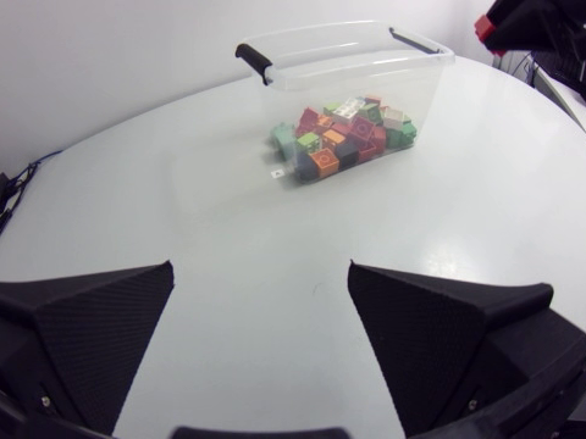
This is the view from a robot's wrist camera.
farther from lens, the spot at pixel (50, 107) or the spot at pixel (103, 292) = the spot at pixel (50, 107)
camera depth of the spot at pixel (432, 268) = 0.303 m
deeper of the spot at pixel (436, 24) and the spot at pixel (468, 279) = the spot at pixel (436, 24)
point-to-point distance the spot at pixel (432, 268)–the spot at pixel (103, 292) = 0.332 m
camera-to-spot at pixel (393, 176) distance = 0.398 m
depth at the spot at pixel (401, 322) = 0.074 m
